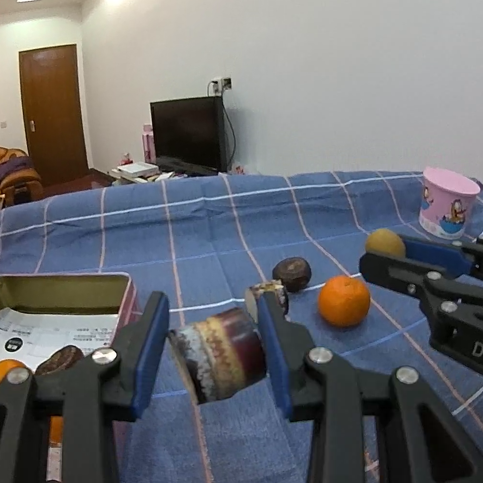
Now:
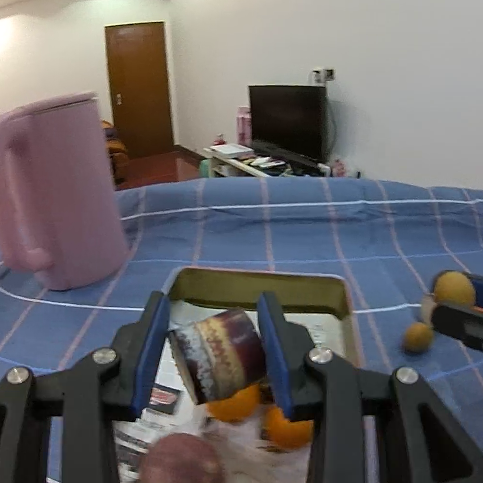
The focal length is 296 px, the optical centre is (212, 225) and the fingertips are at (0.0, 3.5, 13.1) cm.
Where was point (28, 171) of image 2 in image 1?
out of view
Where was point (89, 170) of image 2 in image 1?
out of view
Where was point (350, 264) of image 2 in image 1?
[180, 263]
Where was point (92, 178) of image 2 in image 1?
out of view
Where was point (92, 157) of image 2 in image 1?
out of view
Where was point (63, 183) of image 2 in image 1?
out of view
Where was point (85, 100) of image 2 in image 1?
out of view
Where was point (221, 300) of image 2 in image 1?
[46, 306]
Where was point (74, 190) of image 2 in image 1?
out of view
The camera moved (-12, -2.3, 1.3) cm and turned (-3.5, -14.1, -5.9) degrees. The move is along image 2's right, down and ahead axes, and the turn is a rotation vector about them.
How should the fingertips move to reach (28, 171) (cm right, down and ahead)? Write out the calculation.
Same point in image 1: out of view, so can't triangulate
Depth by eye ~ 25.1 cm
Right of the camera ~ -18.5 cm
Down from the camera ~ -5.4 cm
From the fingertips = (right, down, depth) - fingertips = (-18.5, -5.4, 25.1) - (0.0, 3.5, 13.1) = (-18.5, -8.9, 12.0) cm
Between the fingers? no
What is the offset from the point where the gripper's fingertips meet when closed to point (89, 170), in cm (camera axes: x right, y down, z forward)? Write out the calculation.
Same point in image 1: out of view, so can't triangulate
Depth by eye ~ 29.8 cm
Right of the camera ~ -13.4 cm
Down from the camera ~ -6.0 cm
From the fingertips = (right, down, depth) - fingertips = (-13.4, -6.0, 29.8) - (0.0, 3.5, 13.1) = (-13.4, -9.5, 16.7) cm
Between the fingers? no
